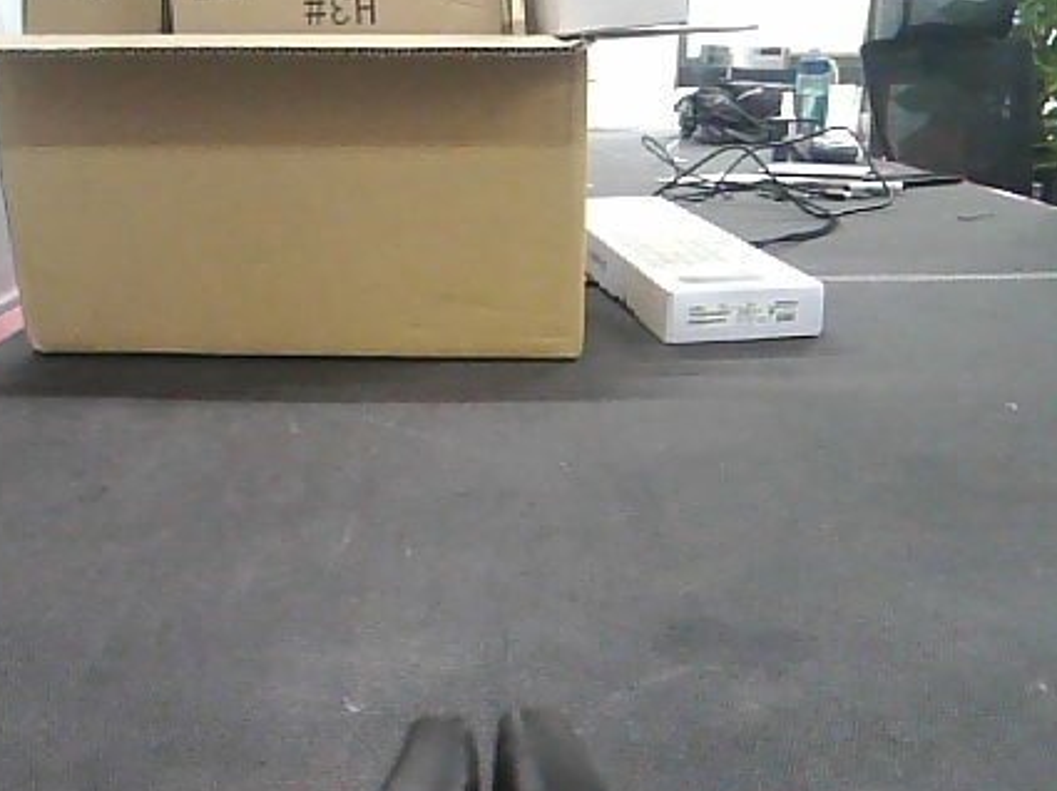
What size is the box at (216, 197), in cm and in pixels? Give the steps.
True size: about 43.6 cm
Opposite edges: (6, 197), (583, 197)
Size in pixels = 583 - 6 = 577 px
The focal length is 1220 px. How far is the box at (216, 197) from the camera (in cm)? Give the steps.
Distance from the camera = focal length * true size / size in pixels = 1220 * 43.6 / 577 = 92.2 cm
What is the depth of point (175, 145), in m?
0.912
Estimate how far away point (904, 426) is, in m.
0.812
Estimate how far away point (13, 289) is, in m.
1.216
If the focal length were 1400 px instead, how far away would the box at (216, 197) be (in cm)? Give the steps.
Distance from the camera = focal length * true size / size in pixels = 1400 * 43.6 / 577 = 105.8 cm
